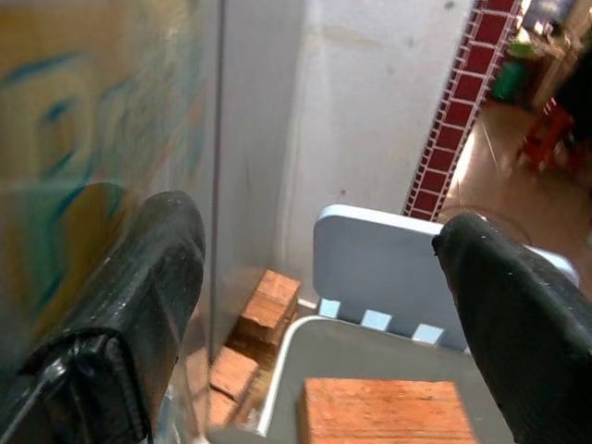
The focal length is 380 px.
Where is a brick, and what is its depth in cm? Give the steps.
Location: (233, 369)
Opposite edges: (222, 391), (242, 355)
Size in pixels = √((242 - 222)² + (391 - 355)²) = 41 px
Actual size ≈ 9.2 cm
Depth = focal length · actual size / size in pixels = 380 · 9.2 / 41 = 85.3 cm
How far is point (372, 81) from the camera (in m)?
0.816
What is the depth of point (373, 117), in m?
0.847
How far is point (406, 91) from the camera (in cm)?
79.9
